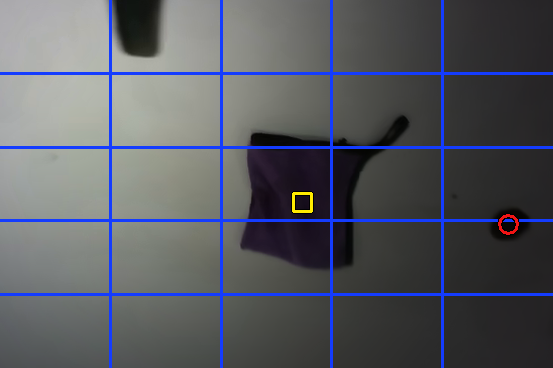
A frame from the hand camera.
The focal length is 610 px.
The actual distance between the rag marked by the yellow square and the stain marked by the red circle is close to 194 millimeters.
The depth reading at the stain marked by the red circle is 578 millimeters.
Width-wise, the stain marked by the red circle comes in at 35 millimeters.
